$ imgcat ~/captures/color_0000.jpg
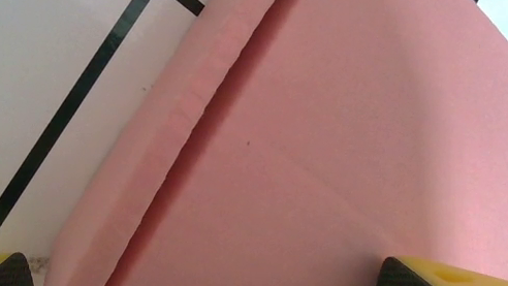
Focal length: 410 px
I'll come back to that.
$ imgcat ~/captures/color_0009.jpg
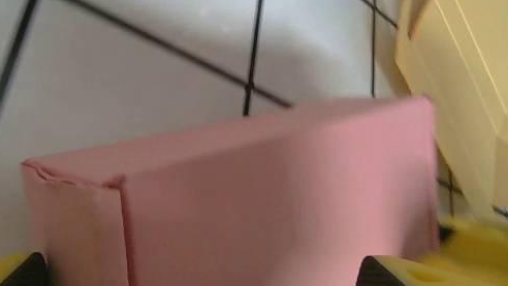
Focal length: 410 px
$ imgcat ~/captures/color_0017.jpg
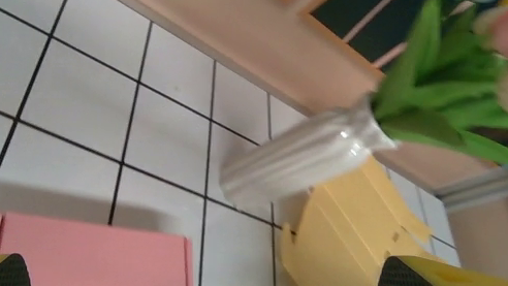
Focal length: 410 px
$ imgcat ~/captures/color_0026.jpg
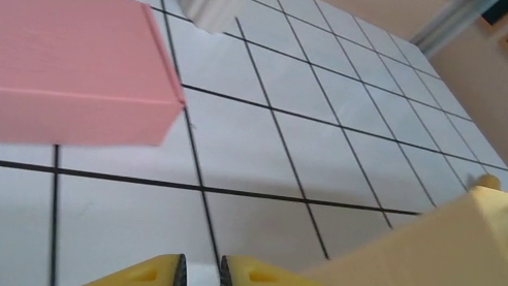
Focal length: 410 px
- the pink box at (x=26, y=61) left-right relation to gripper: left
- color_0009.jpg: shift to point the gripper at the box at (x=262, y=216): 1.5 centimeters to the right, 0.5 centimeters up
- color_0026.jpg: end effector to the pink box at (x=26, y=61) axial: 14.2 centimeters
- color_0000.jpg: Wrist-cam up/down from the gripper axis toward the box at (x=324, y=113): up
